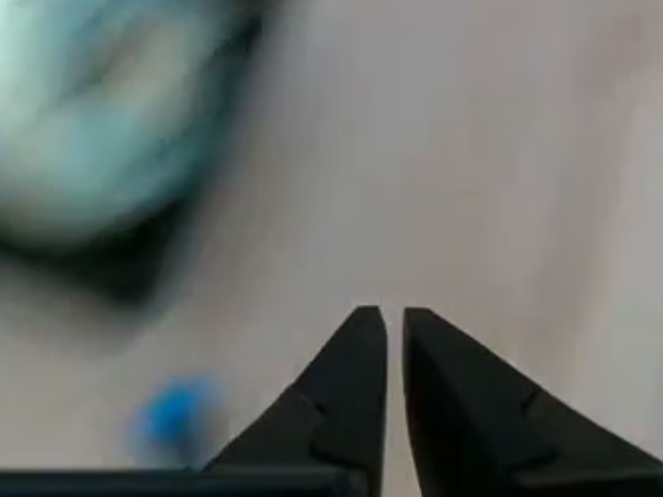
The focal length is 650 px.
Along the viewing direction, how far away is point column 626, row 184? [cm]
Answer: Approx. 22.5 centimeters
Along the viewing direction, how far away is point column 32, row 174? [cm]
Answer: Approx. 14.9 centimeters
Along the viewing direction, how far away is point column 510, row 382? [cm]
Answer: Approx. 7.8 centimeters
